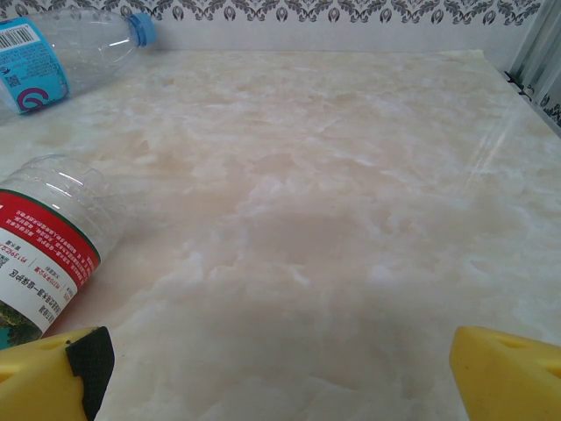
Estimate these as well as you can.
With a depth crop keeping only points closer than some threshold, which of the blue-labelled bottle at column 53, row 53 or the red-labelled bottle at column 44, row 254 could be kept while the other is removed? Return JSON.
Answer: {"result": "the red-labelled bottle"}
In a Cartesian frame with y pointing up over the image, would subtracting the y of the red-labelled bottle at column 44, row 254 from the y of the blue-labelled bottle at column 53, row 53 give a negative or positive number? Return JSON.
Answer: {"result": "positive"}
For a person standing where the camera is and facing the same way, which hand, right or left, is farther from the blue-labelled bottle at column 53, row 53? Return JSON.
Answer: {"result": "right"}
